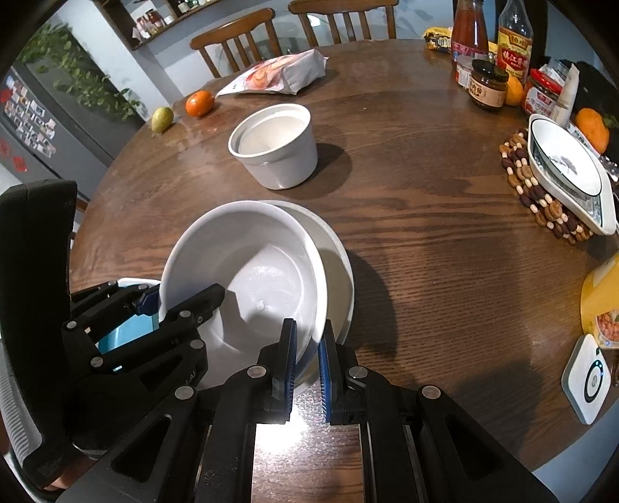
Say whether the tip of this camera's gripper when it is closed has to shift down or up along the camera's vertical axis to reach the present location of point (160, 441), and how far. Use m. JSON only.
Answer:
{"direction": "down", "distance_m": 0.019}

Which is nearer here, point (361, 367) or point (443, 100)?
point (361, 367)

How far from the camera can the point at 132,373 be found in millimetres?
74

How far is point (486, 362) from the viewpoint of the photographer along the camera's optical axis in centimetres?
13.6

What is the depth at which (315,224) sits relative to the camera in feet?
0.516

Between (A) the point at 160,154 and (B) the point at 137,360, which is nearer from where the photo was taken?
(B) the point at 137,360

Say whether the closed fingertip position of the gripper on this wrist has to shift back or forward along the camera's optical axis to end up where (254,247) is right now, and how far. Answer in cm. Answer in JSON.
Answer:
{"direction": "forward", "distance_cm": 3.7}

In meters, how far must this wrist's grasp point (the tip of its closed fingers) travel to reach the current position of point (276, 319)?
0.040

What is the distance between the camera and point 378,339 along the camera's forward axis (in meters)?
0.168

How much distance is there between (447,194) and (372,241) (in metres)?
0.093

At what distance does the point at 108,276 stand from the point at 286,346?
0.372 metres

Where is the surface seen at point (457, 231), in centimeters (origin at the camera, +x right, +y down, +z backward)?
(13.3, -2.9, -18.1)

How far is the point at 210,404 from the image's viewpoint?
0.215 ft

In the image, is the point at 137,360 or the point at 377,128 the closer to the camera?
the point at 137,360

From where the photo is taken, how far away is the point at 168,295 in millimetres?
145

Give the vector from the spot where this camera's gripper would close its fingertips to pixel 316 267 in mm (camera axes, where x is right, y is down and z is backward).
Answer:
(3, -35, 17)

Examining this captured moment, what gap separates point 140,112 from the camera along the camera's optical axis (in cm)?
99.1

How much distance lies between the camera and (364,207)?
0.213m

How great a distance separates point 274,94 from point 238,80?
5.75 inches

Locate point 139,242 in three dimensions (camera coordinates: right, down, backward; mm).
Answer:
(-251, -34, -291)

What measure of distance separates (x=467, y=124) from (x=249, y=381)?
1.166 feet

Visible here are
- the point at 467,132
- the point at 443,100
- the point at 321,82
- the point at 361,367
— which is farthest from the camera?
the point at 321,82

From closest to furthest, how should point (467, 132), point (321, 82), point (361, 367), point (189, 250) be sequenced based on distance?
point (361, 367) → point (189, 250) → point (467, 132) → point (321, 82)

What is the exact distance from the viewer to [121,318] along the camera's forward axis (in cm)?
11.9

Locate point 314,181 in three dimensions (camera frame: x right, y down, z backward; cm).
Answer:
(0.7, -8.7, -23.9)

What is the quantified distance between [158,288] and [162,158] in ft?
1.204

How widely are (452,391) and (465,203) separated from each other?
0.552 ft
